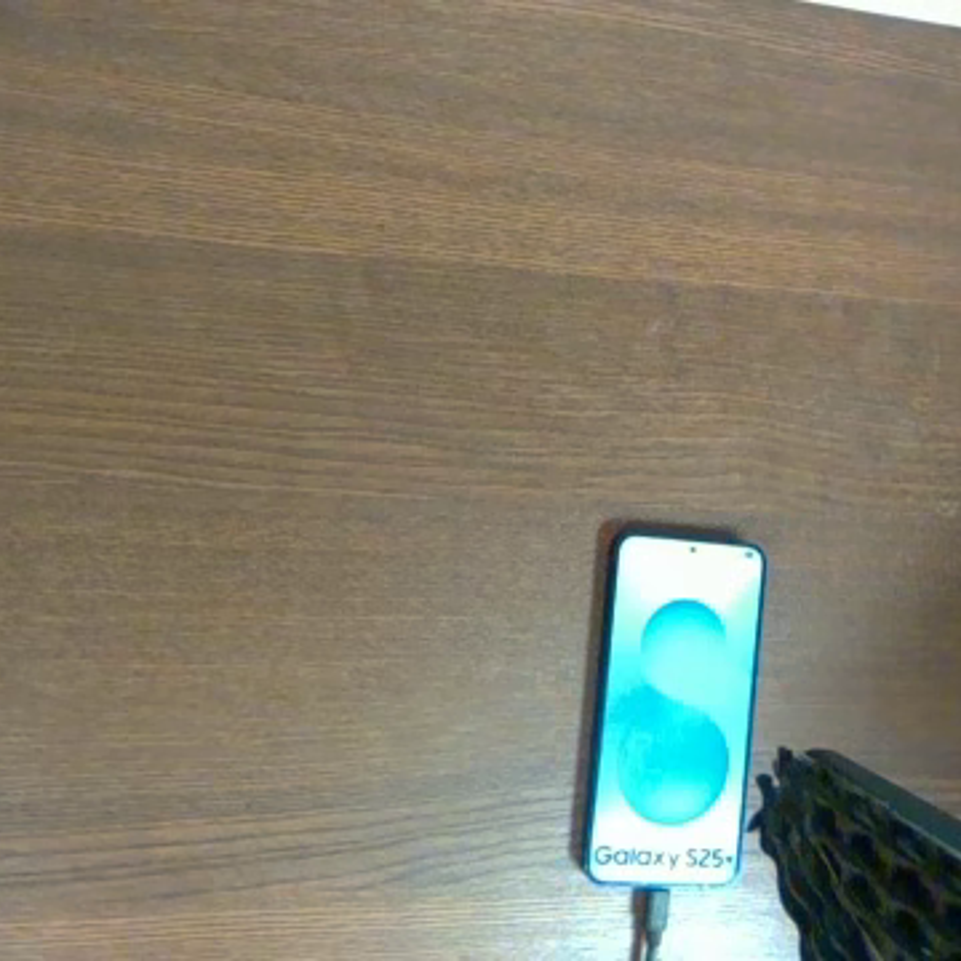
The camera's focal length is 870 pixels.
Q1. Compute the real length of the phone located at [684, 604].
A1. 15.8 centimetres

Q2. please estimate depth for the phone located at [684, 604]
A2. 39.6 centimetres

